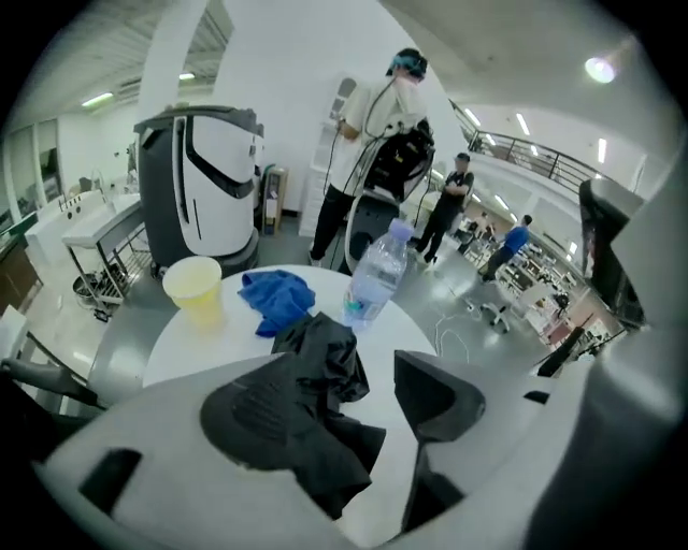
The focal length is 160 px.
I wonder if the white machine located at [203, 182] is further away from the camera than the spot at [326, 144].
no
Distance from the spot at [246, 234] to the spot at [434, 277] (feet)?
7.7 feet
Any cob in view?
no
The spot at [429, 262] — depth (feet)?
7.9 feet
